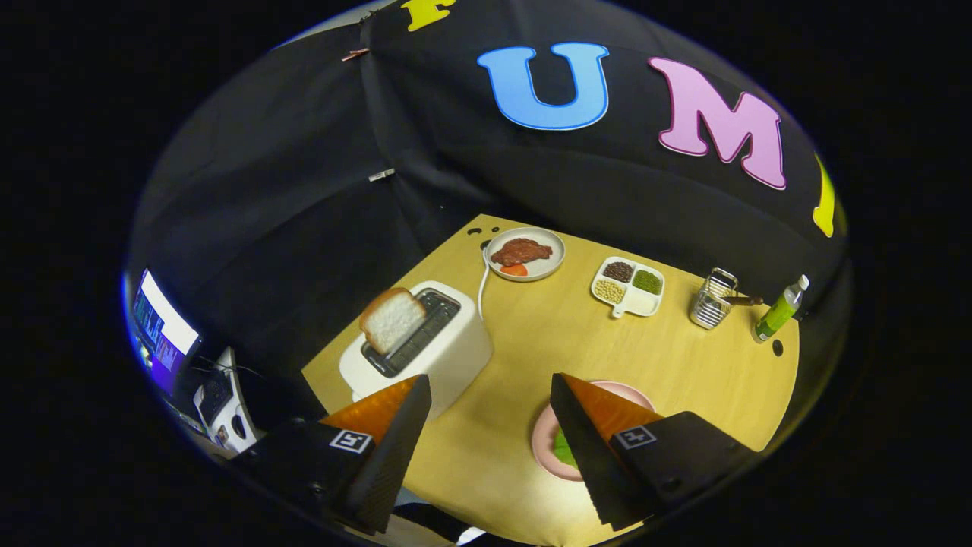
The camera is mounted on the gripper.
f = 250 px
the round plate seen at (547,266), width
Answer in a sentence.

It measures about 0.207 m.

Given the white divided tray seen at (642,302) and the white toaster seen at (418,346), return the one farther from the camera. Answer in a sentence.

That would be the white divided tray.

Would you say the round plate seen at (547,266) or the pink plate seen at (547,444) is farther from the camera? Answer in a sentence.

That would be the round plate.

